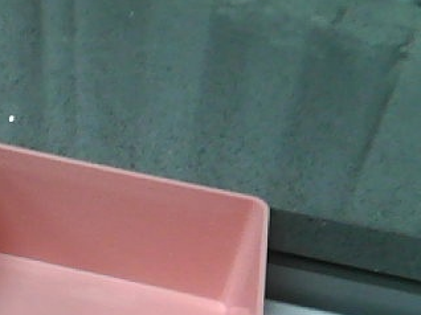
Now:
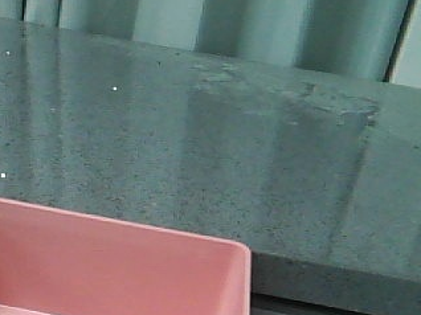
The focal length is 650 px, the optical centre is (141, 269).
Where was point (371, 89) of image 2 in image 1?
[407, 14]
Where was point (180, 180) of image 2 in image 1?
[198, 124]
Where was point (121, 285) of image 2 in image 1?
[133, 239]
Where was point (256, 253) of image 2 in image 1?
[274, 209]
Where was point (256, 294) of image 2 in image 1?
[273, 251]
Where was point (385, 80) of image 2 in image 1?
out of view
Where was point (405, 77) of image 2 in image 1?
out of view
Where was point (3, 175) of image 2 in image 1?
[12, 118]
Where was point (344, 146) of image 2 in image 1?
[375, 83]
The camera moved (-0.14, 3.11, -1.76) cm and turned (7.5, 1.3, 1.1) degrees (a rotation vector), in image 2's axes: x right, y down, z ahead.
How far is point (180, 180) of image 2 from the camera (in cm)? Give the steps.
Match in image 1: (198, 124)
Lens distortion: small
Without the rotation = (198, 124) rotated by (-7.5, -1.3, -1.1) degrees = (180, 211)
Shift in y = 211 - 180 = 31 px
Pixels from centre = 211 - 269 = -58 px
Depth = (focal length * move down - pixels from centre * move ahead) / shift = (650 * 3.11 - (-58) * (-1.76)) / 31 = (2021.5 - 102.08) / 31 = 1919.42 / 31 = 61.9 cm
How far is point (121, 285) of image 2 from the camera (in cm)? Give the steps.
Match in image 1: (133, 239)
Lens distortion: small
Without the rotation = (133, 239) rotated by (-7.5, -1.3, -1.1) degrees = (118, 325)
Shift in y = 325 - 285 = 40 px
Pixels from centre = 325 - 269 = 56 px
Depth = (focal length * move down - pixels from centre * move ahead) / shift = (650 * 3.11 - 56 * (-1.76)) / 40 = (2021.5 - (-98.56)) / 40 = 2120.06 / 40 = 53.0 cm
